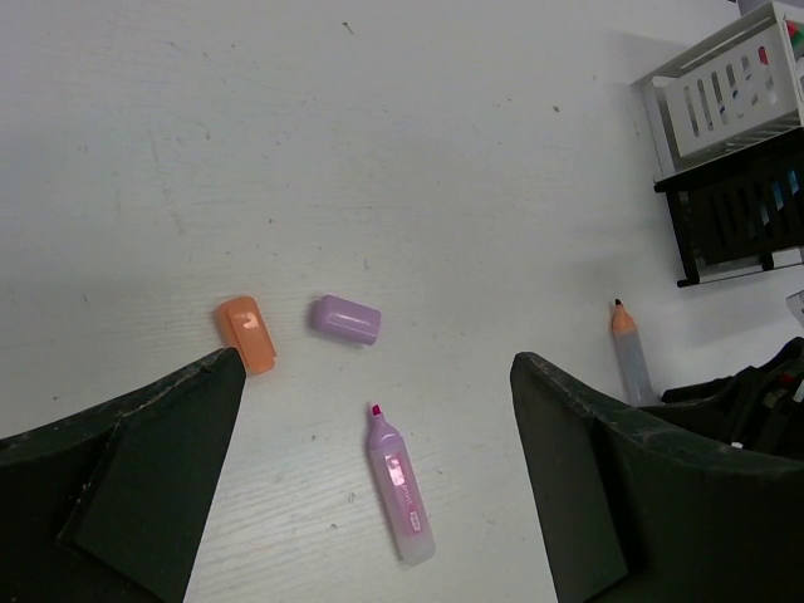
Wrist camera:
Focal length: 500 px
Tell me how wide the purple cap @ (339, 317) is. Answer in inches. 0.9in
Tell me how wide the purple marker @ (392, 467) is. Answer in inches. 0.9in
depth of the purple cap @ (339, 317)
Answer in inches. 12.0in
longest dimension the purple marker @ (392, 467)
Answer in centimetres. 10.4cm
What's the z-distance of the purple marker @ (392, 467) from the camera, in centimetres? 31.1cm
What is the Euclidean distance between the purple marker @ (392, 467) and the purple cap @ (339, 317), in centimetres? 10.1cm
